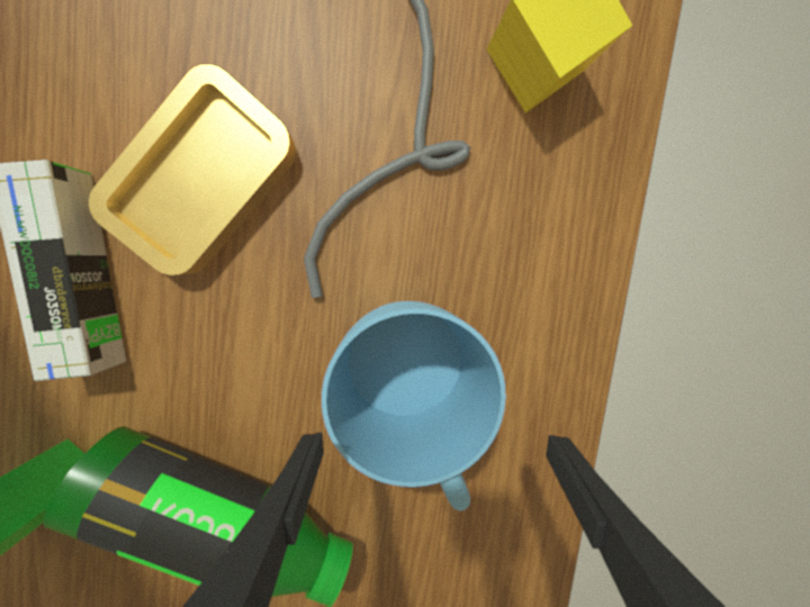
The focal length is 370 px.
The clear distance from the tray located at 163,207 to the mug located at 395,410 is 81 mm.
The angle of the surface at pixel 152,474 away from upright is 29°.
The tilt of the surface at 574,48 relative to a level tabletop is 0°.
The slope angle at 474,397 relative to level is 86°.
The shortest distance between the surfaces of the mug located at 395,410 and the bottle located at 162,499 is 58 mm.
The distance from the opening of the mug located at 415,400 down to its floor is 58 mm.
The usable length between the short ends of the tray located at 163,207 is 80 mm.
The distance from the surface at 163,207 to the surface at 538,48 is 195 mm.
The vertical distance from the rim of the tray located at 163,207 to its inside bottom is 8 mm.
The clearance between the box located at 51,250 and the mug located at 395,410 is 117 mm.
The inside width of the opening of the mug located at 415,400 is 71 mm.
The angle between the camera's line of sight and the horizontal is 82°.
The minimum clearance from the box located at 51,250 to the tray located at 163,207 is 7 mm.
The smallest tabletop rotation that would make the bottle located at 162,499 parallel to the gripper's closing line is 26°.
